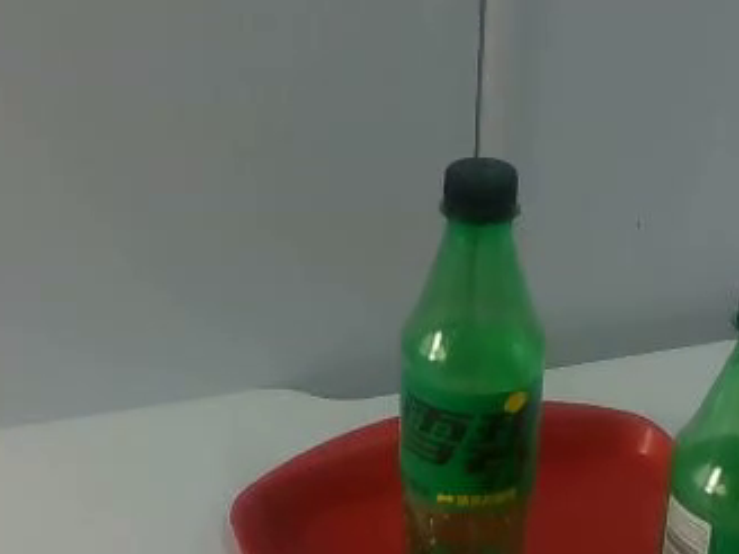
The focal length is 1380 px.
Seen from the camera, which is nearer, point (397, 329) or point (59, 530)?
point (59, 530)

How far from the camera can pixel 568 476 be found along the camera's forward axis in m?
0.762

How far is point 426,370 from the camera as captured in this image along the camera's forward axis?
22.13 inches

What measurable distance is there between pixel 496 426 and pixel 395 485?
193mm

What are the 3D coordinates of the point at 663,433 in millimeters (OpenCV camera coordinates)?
(165, 88, 772)

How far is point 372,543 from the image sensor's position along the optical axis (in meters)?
0.710

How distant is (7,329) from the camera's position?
2.556 ft

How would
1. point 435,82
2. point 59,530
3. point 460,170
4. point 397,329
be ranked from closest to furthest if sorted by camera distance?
point 460,170 < point 59,530 < point 435,82 < point 397,329

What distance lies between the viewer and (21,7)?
0.697m

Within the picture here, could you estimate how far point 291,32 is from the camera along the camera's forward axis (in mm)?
744

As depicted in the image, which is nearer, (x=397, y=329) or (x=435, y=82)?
(x=435, y=82)

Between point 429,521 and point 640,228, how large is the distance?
0.335 meters

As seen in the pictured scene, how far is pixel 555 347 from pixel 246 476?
0.239 meters

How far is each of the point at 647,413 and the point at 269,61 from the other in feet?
0.993

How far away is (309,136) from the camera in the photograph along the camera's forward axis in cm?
77.6

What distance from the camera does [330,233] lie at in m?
0.809

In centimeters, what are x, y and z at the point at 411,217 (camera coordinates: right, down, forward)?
(2.5, -3.5, 82.0)

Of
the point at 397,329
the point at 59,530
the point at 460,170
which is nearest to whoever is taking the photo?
the point at 460,170

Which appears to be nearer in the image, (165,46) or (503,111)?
(165,46)

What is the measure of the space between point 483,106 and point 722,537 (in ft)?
1.219

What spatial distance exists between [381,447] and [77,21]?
0.270 metres

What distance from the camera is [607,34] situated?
798mm

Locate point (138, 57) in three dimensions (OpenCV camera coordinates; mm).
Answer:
(-119, -112, 726)
